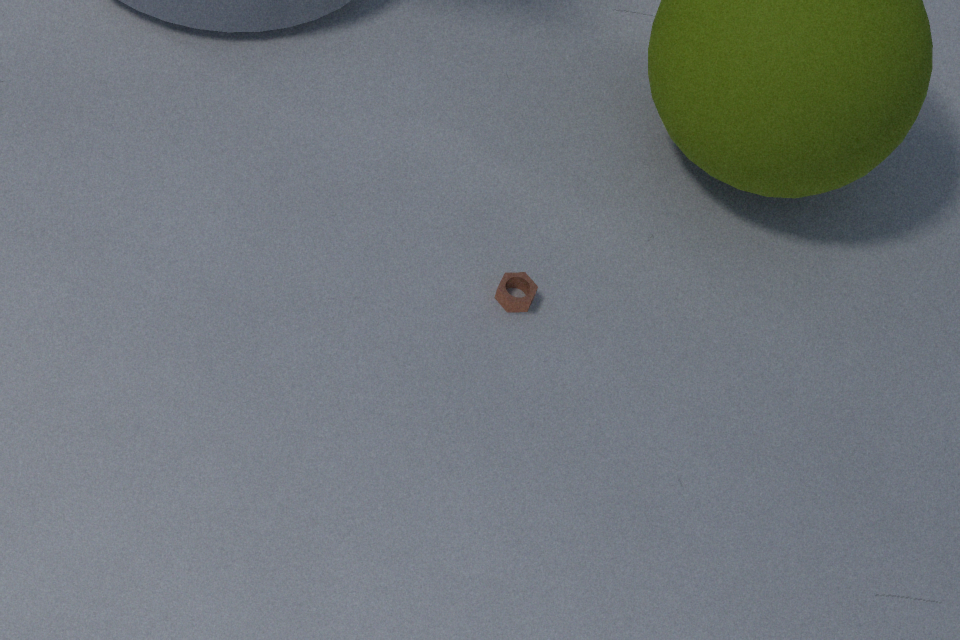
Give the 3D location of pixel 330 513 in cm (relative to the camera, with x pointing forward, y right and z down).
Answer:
(35.7, -3.6, 4.6)

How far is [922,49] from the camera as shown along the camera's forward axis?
39.5 centimetres

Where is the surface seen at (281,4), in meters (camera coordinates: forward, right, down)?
(0.427, -0.057, -0.090)

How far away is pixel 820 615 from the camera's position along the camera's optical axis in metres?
0.36

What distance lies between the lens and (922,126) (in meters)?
0.46

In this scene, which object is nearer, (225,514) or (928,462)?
(225,514)

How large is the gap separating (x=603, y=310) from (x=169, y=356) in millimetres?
115

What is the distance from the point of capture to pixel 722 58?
0.39 meters

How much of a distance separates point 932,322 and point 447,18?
0.553 feet

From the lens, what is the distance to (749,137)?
15.44 inches

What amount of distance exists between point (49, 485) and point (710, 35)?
20.0cm

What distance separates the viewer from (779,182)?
404 mm

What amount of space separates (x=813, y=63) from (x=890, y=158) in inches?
3.32

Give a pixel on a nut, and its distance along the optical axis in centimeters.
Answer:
(517,283), 40.1 centimeters

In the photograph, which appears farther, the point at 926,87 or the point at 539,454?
the point at 926,87

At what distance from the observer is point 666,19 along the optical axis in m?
0.41

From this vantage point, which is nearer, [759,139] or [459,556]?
[459,556]

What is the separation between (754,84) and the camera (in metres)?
0.38
